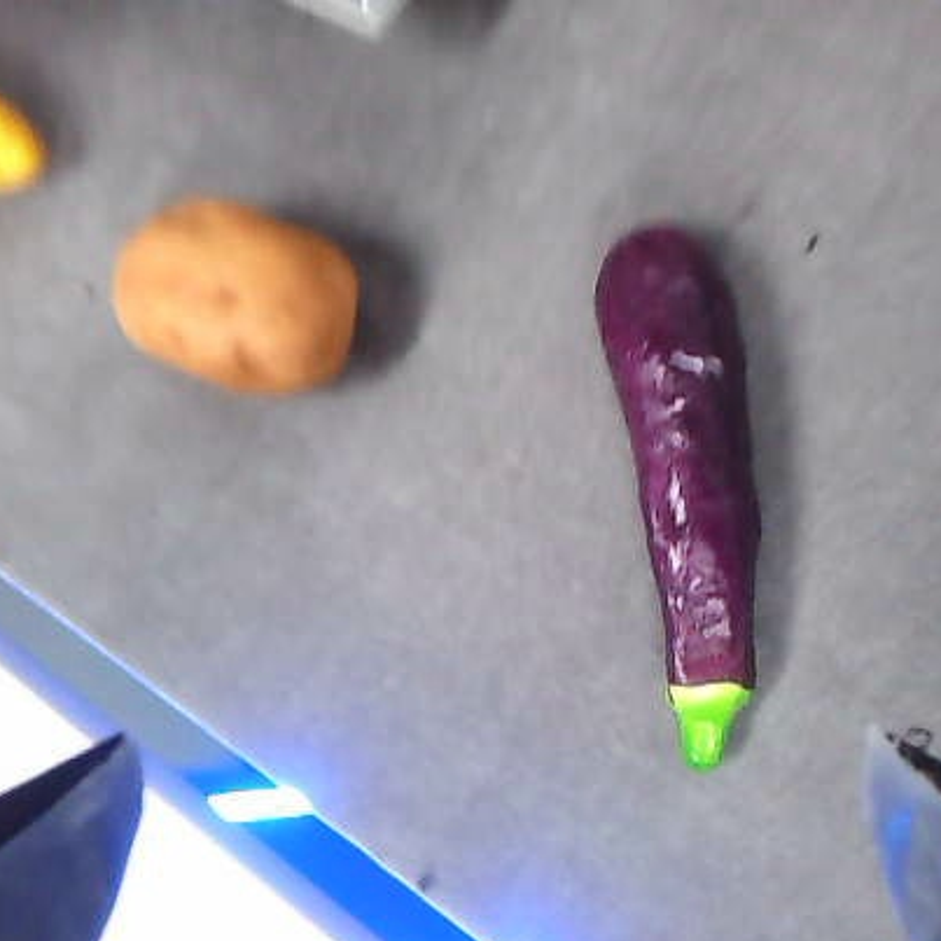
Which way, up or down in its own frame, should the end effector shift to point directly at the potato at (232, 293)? Up.
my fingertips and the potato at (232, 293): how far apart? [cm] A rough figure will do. Around 25 centimeters.
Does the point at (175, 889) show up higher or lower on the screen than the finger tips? Lower.
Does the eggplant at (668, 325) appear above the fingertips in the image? Yes.
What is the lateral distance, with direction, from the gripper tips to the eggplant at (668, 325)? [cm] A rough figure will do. 5 centimeters to the right.
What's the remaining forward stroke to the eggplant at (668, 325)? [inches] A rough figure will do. Around 8 inches.
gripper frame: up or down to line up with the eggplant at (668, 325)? Up.
